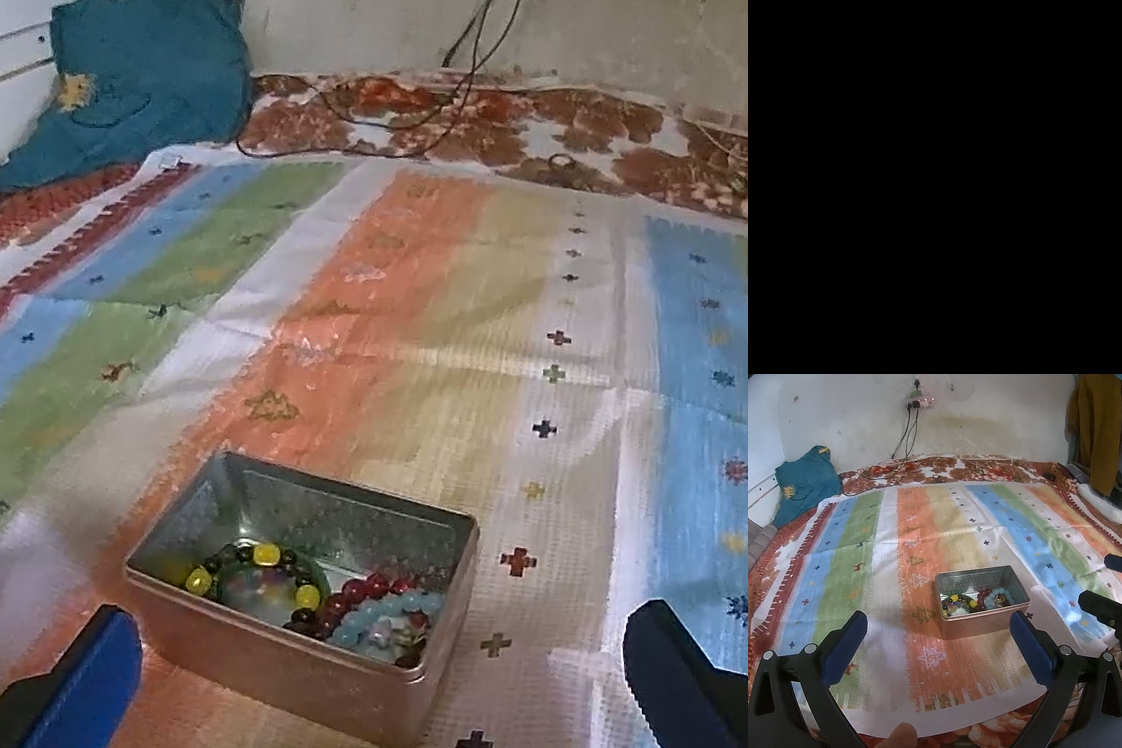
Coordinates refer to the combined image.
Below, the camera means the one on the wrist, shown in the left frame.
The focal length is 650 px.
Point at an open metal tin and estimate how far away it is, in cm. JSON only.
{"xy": [227, 661], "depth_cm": 27.4}
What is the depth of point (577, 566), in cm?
34.5
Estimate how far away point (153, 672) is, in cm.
29.7
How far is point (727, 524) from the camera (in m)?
0.37
